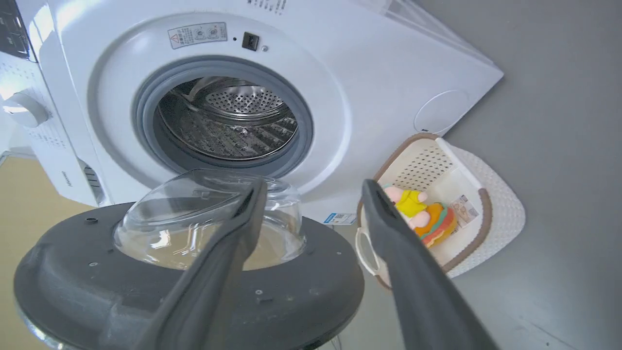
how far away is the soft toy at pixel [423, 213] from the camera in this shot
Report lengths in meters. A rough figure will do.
Approximately 0.49 meters.
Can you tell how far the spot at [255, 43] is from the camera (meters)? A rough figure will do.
It's roughly 0.35 meters from the lens.
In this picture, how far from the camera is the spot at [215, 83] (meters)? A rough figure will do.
0.75 meters.
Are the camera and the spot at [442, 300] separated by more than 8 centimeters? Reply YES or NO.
NO
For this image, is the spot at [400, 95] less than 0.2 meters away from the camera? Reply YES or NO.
NO
